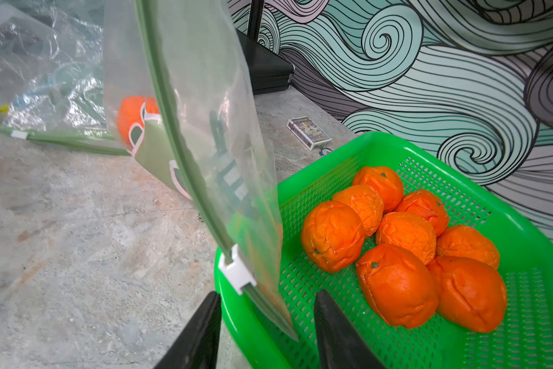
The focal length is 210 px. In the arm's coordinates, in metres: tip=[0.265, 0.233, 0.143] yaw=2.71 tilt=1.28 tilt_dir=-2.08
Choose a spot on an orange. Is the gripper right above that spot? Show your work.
Orange: pixel (396, 280)
Going straight down, the gripper lands at: (244, 328)
Offset right in the picture ≈ 0.158 m
Offset up in the picture ≈ 0.056 m
Picture right, in the arm's axes = (cos(yaw), sin(yaw)) = (cos(2.71), sin(2.71)) = (-0.908, 0.418)
Picture up, in the arm's axes = (-sin(yaw), cos(yaw)) = (-0.418, -0.908)
Move = offset right × picture right + offset up × picture up = 0.158 × (-0.908, 0.418) + 0.056 × (-0.418, -0.908) = (-0.167, 0.015) m
Goal = tip + move = (0.265, 0.233) + (-0.167, 0.015) = (0.098, 0.248) m
Distance to move = √((-0.167)² + 0.015²) = 0.168 m
Lined up (within 0.02 m)? 0.168 ≥ 0.02, so no
